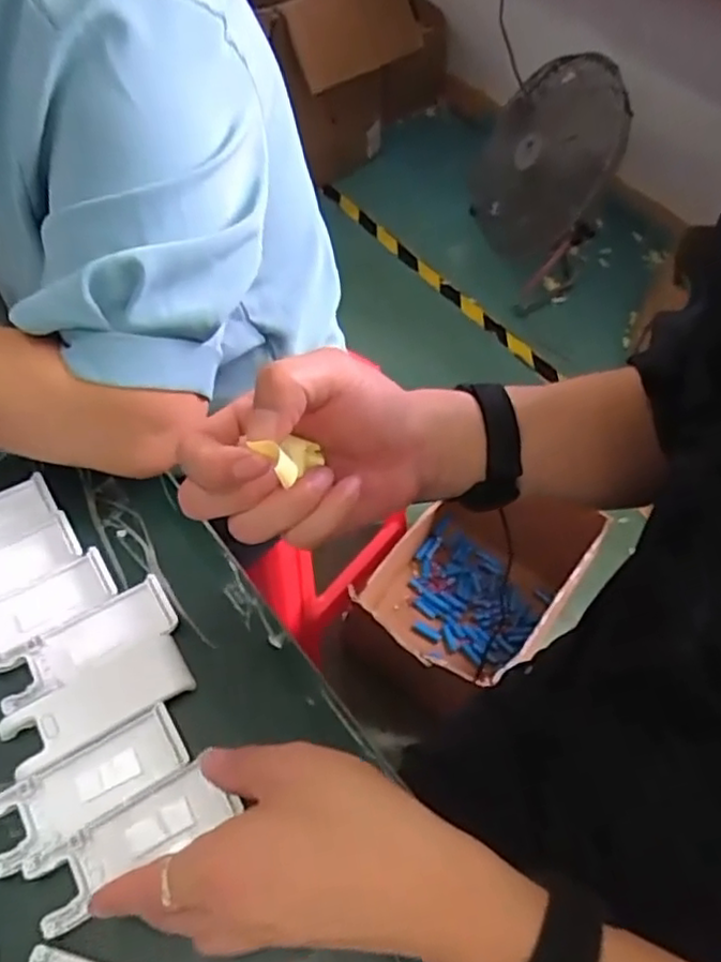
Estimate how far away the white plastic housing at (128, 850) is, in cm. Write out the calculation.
Opposite edges: (40, 932), (234, 796)
Real span: about 12.4 cm
Span in pixels = sqrt((234 - 40)^2 + (932 - 796)^2) = 237 px
Focal length: about 700 px
Depth = focal length * real span / span in pixels = 700 * 12.4 / 237 = 36.6 cm
